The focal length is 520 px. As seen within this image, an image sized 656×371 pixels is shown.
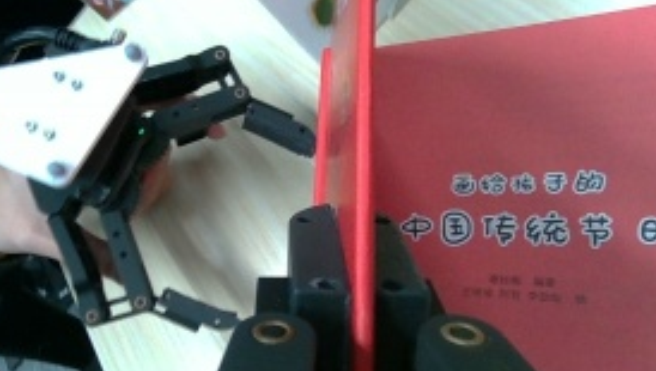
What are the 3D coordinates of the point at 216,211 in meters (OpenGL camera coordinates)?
(-0.068, -0.016, -0.312)

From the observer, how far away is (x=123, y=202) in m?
0.242

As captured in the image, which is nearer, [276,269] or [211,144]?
[276,269]

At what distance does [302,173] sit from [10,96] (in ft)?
0.494

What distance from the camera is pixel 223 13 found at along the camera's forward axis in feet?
1.214

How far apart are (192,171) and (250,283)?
3.64 inches

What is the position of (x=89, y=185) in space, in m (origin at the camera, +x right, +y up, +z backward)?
(-0.109, 0.000, -0.230)

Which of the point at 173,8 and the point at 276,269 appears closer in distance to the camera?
the point at 276,269

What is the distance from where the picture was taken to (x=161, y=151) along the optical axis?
0.256 metres

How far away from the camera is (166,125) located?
0.823 ft

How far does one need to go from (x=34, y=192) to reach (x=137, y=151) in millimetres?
50

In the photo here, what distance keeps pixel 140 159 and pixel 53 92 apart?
64mm

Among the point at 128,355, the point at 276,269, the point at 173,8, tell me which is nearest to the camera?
the point at 276,269

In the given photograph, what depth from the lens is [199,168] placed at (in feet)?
1.084

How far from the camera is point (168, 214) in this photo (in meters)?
0.330

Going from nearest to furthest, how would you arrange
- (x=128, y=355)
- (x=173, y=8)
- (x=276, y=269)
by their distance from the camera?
1. (x=276, y=269)
2. (x=128, y=355)
3. (x=173, y=8)

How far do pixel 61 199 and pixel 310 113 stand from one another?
0.143 meters

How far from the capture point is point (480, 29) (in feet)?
0.894

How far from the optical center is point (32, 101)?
18.9cm

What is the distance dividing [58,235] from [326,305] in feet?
0.640

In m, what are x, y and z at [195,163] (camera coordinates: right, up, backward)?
(-0.087, 0.014, -0.334)

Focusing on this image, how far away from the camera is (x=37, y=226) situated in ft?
0.840
